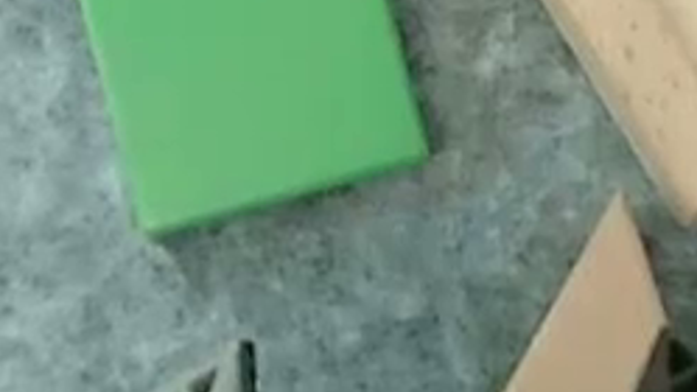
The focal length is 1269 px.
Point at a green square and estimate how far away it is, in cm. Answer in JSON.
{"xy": [250, 57], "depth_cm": 13.1}
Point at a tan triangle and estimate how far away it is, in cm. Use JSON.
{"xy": [583, 374], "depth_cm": 13.4}
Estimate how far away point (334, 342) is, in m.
0.143
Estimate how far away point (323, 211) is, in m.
0.145
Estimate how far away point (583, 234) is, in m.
0.143
